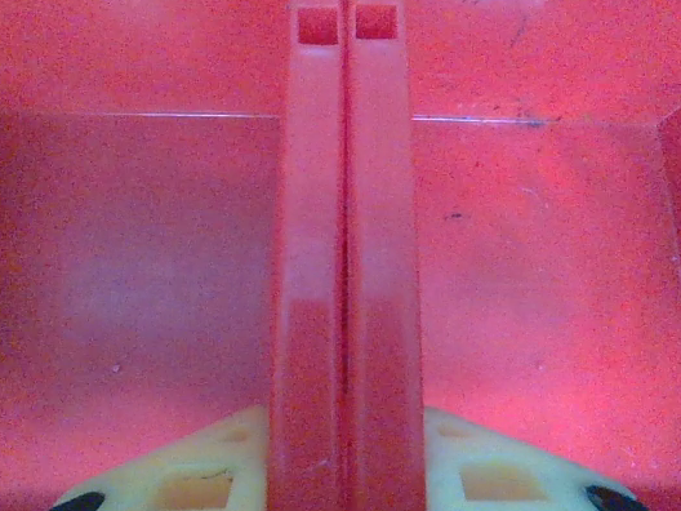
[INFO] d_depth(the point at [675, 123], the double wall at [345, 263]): 3.3 inches
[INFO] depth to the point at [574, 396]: 5.6 inches
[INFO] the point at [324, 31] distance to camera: 3.2 inches
